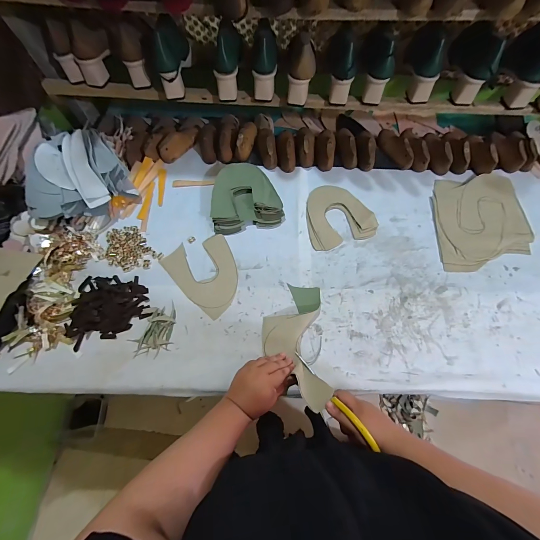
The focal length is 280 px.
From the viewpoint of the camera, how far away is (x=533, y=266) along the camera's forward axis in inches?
25.03

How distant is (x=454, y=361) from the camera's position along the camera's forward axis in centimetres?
56.6

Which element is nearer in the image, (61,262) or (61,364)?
(61,364)

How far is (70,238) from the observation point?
2.235 feet

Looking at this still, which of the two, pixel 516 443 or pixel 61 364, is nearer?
pixel 61 364

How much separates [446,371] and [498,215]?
425 millimetres

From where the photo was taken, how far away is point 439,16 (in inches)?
20.67

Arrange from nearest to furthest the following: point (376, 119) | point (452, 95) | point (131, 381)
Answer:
1. point (131, 381)
2. point (452, 95)
3. point (376, 119)

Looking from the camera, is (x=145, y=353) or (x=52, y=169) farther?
(x=52, y=169)

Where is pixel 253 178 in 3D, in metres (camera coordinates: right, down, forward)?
(-0.043, -0.233, 0.709)

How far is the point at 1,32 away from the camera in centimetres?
78.9

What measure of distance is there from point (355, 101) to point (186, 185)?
0.497 meters

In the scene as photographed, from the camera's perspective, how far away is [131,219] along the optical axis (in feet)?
2.341

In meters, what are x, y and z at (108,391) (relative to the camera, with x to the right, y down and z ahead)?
(-0.328, 0.247, 0.568)

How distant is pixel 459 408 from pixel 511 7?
133.1 centimetres

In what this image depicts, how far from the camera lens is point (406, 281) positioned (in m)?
0.637

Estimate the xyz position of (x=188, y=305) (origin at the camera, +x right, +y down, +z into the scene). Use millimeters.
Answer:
(-180, 79, 619)

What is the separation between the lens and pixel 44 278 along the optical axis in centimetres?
64.5

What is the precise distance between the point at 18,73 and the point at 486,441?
2.149 meters

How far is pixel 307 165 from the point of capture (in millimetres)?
754

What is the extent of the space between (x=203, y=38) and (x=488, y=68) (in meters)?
0.818

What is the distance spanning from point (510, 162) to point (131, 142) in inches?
39.90

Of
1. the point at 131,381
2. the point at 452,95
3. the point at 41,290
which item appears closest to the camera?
the point at 131,381
